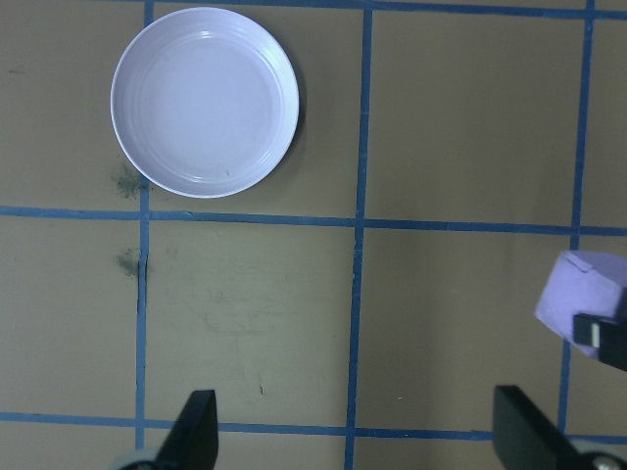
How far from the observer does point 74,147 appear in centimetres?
50.1

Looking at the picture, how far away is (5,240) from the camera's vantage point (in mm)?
506

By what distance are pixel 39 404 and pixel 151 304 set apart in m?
0.18

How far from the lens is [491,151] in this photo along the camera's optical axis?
0.50m

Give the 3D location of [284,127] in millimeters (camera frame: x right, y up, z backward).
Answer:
(-37, 113, -487)

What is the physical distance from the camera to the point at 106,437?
51.5 cm

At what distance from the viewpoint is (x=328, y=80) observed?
0.50 metres

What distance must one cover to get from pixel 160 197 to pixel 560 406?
507mm

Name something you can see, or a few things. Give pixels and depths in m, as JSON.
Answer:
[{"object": "plate", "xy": [204, 101], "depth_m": 0.495}]

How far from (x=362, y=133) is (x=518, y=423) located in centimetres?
40.6

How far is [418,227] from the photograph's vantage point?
19.75 inches

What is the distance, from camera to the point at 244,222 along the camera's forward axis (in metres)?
0.50

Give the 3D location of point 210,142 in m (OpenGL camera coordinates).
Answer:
(-0.119, 0.099, -0.497)

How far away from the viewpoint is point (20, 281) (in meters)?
0.51

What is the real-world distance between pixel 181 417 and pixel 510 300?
0.46 m
